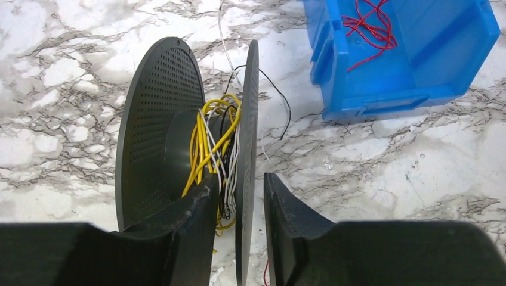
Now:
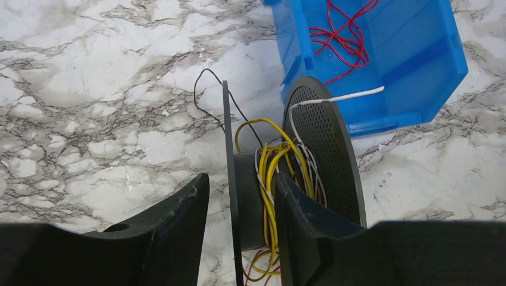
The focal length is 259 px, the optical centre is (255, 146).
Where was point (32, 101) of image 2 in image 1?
[91, 78]
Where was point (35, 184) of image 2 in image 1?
[85, 148]
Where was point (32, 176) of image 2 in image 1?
[84, 140]
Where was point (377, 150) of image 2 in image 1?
[408, 131]
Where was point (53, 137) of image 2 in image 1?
[104, 109]
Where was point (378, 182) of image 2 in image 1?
[410, 163]
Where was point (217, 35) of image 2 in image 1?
[252, 25]
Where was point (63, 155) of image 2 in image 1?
[111, 124]
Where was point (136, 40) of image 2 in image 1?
[181, 29]
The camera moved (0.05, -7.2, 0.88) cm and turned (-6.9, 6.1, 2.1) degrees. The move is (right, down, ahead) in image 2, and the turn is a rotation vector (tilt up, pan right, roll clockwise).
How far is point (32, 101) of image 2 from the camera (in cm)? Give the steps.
Same point in image 1: (91, 78)
Lens distortion: small
Without the rotation = (91, 78) rotated by (6.9, -6.1, -2.1) degrees = (38, 44)
Parallax in y = 44 - 101 = -57 px
Pixels from centre = 44 - 146 = -102 px
Depth = (focal length · move down - pixels from centre · move ahead) / parallax = (259 · (-7.2) - (-102) · 0.88) / (-57) = (-1864.8 - (-89.76)) / (-57) = -1775.04 / (-57) = 31.1 cm
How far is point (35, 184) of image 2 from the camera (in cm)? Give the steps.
Same point in image 1: (85, 148)
Lens distortion: small
Without the rotation = (85, 148) rotated by (6.9, -6.1, -2.1) degrees = (41, 123)
Parallax in y = 123 - 184 = -61 px
Pixels from centre = 123 - 146 = -23 px
Depth = (focal length · move down - pixels from centre · move ahead) / parallax = (259 · (-7.2) - (-23) · 0.88) / (-61) = (-1864.8 - (-20.24)) / (-61) = -1844.56 / (-61) = 30.2 cm
